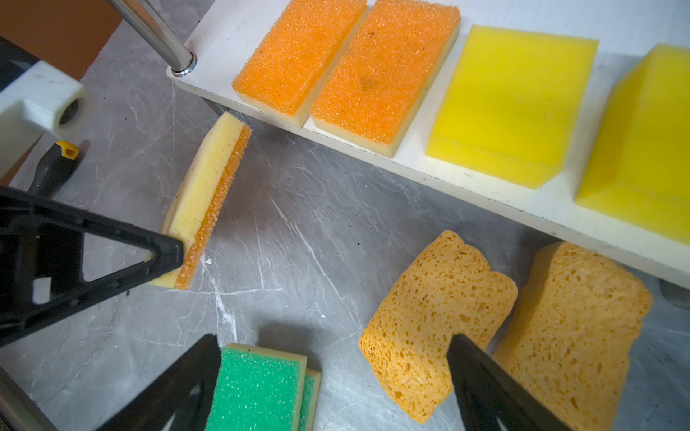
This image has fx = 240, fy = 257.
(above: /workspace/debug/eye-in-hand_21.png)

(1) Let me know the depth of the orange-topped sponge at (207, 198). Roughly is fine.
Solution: Approximately 17 centimetres
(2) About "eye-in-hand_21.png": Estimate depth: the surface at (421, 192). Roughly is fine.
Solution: Approximately 23 centimetres
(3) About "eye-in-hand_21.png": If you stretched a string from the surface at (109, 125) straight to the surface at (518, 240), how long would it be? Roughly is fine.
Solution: Approximately 54 centimetres
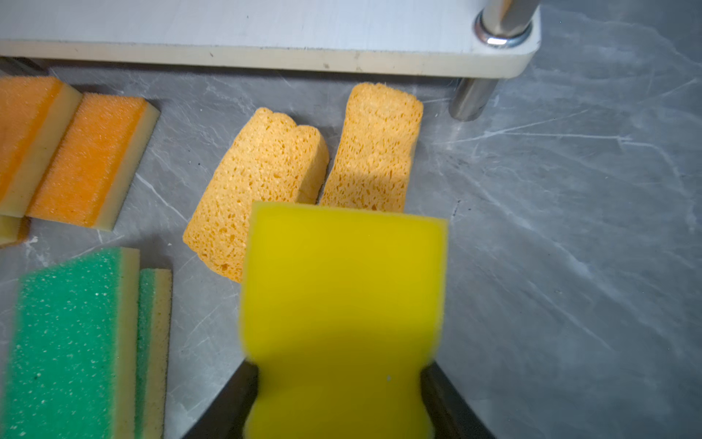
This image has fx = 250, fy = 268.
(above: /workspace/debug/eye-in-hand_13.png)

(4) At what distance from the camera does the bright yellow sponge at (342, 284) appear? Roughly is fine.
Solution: Approximately 8 centimetres
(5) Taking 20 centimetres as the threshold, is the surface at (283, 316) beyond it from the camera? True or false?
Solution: False
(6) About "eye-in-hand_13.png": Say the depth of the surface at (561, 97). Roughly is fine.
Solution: Approximately 19 centimetres
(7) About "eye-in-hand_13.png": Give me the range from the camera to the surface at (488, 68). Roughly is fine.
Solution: Approximately 14 centimetres
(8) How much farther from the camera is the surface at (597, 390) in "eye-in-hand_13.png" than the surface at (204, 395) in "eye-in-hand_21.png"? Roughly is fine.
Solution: 6 centimetres
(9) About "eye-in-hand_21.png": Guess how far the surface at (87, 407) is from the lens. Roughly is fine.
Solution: Approximately 24 centimetres
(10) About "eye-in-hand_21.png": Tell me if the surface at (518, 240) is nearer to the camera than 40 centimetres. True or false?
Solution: True
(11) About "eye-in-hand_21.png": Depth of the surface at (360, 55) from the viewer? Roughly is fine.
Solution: Approximately 18 centimetres
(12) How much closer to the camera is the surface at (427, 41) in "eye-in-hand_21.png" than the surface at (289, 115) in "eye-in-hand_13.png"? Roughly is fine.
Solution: 5 centimetres
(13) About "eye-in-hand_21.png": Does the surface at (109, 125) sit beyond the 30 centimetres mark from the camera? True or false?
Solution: True
